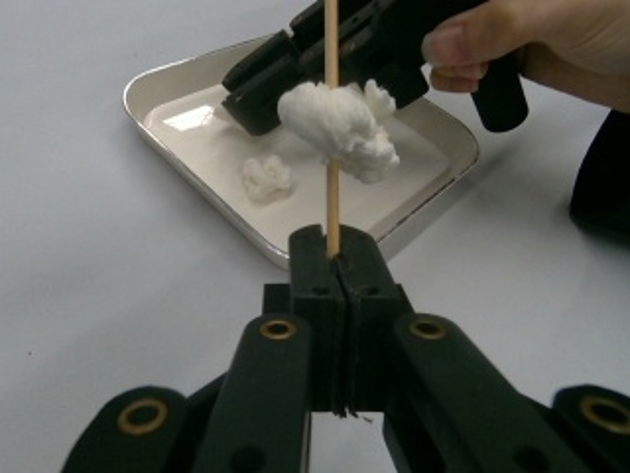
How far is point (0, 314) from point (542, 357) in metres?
0.211

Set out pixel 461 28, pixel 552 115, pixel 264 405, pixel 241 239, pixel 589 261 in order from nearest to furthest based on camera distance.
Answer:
pixel 264 405 → pixel 461 28 → pixel 241 239 → pixel 589 261 → pixel 552 115

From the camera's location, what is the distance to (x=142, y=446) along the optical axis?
1.95 inches

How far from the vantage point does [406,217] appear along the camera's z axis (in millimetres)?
191

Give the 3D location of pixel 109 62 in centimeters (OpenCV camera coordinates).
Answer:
(-12.5, -10.6, 24.9)

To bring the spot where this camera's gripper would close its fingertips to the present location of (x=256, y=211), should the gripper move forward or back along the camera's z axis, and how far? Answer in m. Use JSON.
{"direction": "forward", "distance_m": 0.083}

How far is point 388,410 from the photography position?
2.98 inches

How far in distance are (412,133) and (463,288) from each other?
108mm

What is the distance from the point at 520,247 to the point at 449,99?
13.0 centimetres

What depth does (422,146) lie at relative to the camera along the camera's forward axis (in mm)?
257

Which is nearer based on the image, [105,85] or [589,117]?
[105,85]

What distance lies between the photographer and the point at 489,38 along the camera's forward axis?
0.163 m

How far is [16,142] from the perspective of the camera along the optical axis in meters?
0.194

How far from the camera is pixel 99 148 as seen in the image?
20.3 centimetres

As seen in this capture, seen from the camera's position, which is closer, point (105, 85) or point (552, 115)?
point (105, 85)

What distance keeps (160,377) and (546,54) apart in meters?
0.213

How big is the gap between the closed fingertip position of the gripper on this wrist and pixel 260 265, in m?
0.072

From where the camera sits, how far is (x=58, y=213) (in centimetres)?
17.4

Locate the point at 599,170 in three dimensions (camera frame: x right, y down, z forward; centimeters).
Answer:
(15.3, -3.6, 24.1)

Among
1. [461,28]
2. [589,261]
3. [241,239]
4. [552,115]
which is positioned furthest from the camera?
[552,115]

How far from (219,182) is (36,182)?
82mm

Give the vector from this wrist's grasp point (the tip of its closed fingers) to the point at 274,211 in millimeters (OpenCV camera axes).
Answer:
(-20, -19, 85)

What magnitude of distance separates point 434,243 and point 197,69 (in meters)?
0.161

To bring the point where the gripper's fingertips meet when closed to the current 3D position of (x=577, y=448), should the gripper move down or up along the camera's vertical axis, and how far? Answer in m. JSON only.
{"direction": "down", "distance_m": 0.019}

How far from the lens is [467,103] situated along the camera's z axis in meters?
0.305

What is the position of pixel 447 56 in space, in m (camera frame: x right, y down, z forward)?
(0.050, -0.069, 0.166)

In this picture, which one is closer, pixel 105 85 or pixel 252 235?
pixel 252 235
